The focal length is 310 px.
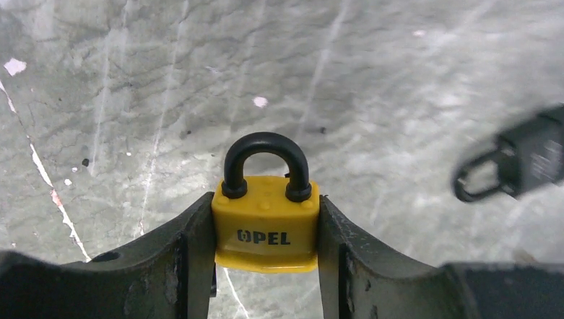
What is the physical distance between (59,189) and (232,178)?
0.110 meters

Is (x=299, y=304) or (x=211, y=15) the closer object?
(x=211, y=15)

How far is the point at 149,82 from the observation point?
0.506ft

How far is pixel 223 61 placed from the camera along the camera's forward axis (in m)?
0.158

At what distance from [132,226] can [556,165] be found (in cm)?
28.2

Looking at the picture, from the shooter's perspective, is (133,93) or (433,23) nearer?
(133,93)

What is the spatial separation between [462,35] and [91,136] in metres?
0.214

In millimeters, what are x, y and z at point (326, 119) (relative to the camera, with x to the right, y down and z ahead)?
(27, -24, 186)

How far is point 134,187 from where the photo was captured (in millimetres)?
177

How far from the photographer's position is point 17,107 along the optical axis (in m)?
0.146

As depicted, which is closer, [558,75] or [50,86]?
[50,86]

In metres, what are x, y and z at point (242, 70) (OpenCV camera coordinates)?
(-0.021, -0.046, 0.162)

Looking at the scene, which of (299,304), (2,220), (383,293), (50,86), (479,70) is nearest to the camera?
(383,293)

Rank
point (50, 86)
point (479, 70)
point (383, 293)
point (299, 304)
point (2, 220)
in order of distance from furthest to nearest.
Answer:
point (299, 304) > point (479, 70) > point (2, 220) > point (50, 86) > point (383, 293)

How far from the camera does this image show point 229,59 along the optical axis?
0.520ft

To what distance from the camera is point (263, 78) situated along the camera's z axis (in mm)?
167

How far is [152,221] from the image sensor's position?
189mm

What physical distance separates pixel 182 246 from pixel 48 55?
0.388ft

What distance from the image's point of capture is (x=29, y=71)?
0.140m

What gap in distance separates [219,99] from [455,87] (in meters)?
0.147

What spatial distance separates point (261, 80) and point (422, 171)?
0.438ft

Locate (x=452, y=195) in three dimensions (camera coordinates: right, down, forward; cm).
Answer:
(13.2, 2.8, 23.9)

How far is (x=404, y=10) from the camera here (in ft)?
0.552
